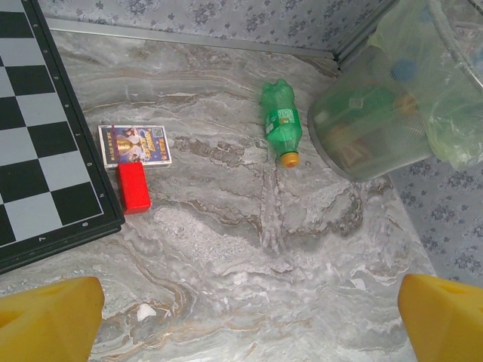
[request] Would turning the camera right swing it toward or away from the chessboard at (59,205)?
A) toward B) away from
[reply] B) away from
[request] Which would use up less space in a suitcase: the red block at (131,177) or the green soda bottle at (281,115)?
A) the green soda bottle B) the red block
[reply] B) the red block
[request] For the slowest grab of the red block at (131,177), should the gripper parked at the right or left edge of the picture be used?
A) left B) right
[reply] B) right
[request] Suppose a drawer is sized exactly for the red block at (131,177). Could the green soda bottle at (281,115) go in it?
A) no B) yes
[reply] A) no
[request] Exchanging the green soda bottle at (281,115) with the red block at (131,177), does the red block at (131,177) travel toward the image's right or left side?
A) right B) left
[reply] A) right
